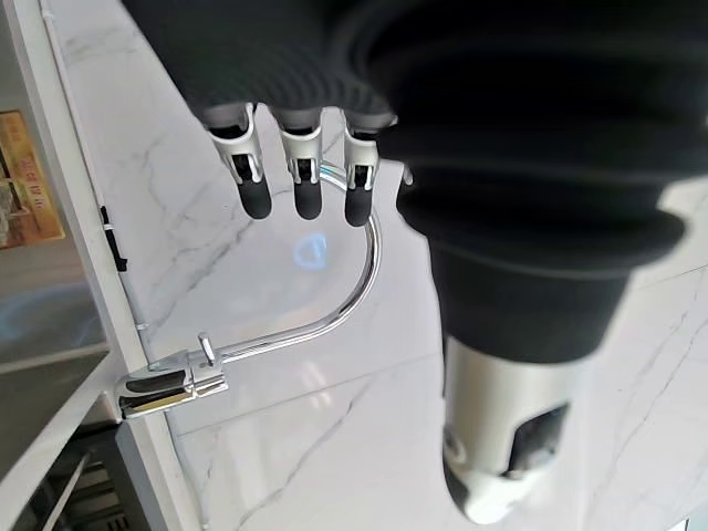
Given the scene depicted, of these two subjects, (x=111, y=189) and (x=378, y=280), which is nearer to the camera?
(x=111, y=189)

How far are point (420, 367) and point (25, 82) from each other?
24.05 inches

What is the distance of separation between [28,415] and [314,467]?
0.439m

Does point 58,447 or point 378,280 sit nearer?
point 58,447

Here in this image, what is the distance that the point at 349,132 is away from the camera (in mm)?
125

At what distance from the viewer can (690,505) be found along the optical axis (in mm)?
1082

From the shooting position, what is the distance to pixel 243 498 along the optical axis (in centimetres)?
54.7

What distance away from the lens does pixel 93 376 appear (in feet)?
0.981

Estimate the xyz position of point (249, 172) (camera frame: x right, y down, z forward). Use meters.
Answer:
(-0.045, -0.047, 0.141)

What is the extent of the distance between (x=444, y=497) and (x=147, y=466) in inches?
22.42

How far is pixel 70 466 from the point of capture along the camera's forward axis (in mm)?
294

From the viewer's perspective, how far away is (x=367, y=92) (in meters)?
0.068

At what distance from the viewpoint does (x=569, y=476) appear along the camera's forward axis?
32.52 inches

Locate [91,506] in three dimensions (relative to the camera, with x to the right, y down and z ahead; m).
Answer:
(-0.246, 0.202, 0.315)

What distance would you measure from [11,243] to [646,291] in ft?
3.530

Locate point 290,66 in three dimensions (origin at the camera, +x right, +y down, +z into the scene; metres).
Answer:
(-0.013, -0.041, 0.064)

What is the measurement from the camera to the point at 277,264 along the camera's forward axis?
0.499 metres

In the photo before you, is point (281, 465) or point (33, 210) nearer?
point (33, 210)

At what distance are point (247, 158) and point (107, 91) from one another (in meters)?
0.405

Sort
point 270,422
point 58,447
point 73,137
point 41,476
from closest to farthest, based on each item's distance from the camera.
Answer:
1. point 41,476
2. point 58,447
3. point 73,137
4. point 270,422

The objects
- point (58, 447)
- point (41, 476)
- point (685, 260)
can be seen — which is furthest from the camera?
point (685, 260)

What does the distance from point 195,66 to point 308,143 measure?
0.069 metres

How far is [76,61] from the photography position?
383mm
